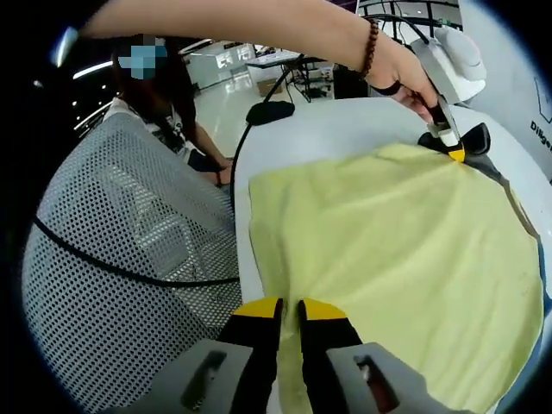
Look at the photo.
Looking at point (240, 75) and point (279, 216), the camera sits closer to point (279, 216).
Along the camera's viewing axis, point (286, 253) is 0.14m out.
In this image, the depth of point (335, 290) is roughly 0.11m.
Of point (285, 267) and point (202, 217), the one farther from the camera is point (202, 217).
Point (346, 309) and point (202, 217) sit about 0.15m from each other.
Measured from the camera, point (346, 309) is 0.11m away.
The vector from point (335, 290) to point (279, 216) has a length of 0.09m.
